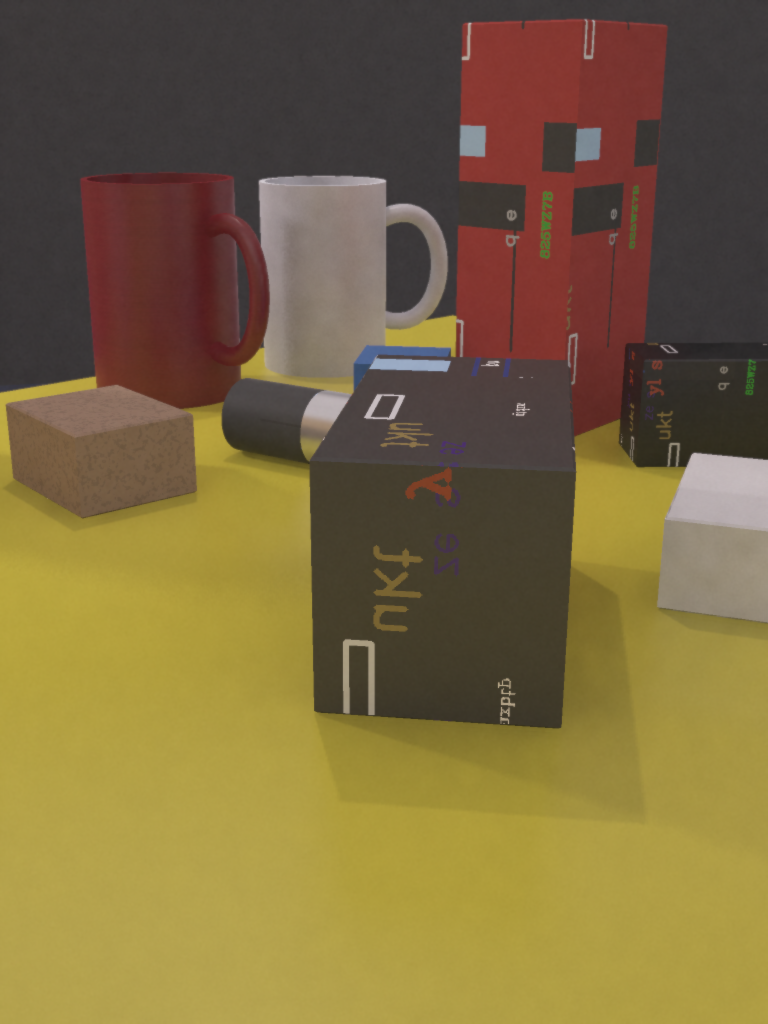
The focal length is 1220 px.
Question: Nearer to camera: pixel (x=174, y=1013), or the box near (x=102, y=449)?
Answer: Pixel (x=174, y=1013)

Question: What's the z-distance of the mug near (x=170, y=285) from the camera? Round it. Write numbers in words.
Answer: Sixty-one centimetres

Question: What is the distance between the camera and the battery near (x=279, y=418)? Round it. Write numbers in words.
Answer: Fifty-two centimetres

Question: Find the depth of pixel (x=335, y=426). Round it. Write numbers in words.
Answer: Thirty-three centimetres

Question: I'd like to know how much farther pixel (x=728, y=326) is than pixel (x=523, y=58) from where the camera is. Round it. Write numbers in words.
Answer: Three hundred four centimetres

Question: Depth to pixel (x=558, y=17), please. Round it. Write numbers in words.
Answer: Three hundred nineteen centimetres

